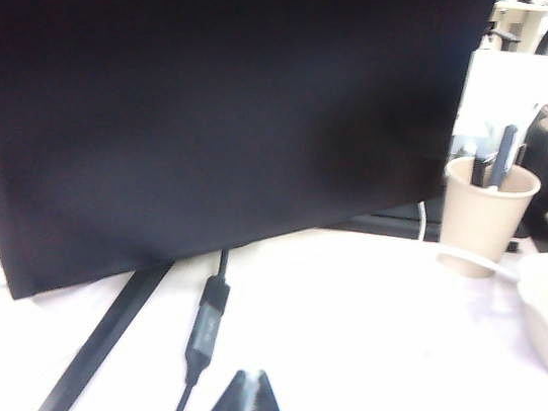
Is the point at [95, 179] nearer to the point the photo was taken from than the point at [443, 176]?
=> yes
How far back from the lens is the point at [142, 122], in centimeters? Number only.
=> 28.3
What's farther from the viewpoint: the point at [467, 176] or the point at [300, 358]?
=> point at [467, 176]
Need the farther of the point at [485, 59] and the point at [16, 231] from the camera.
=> point at [485, 59]
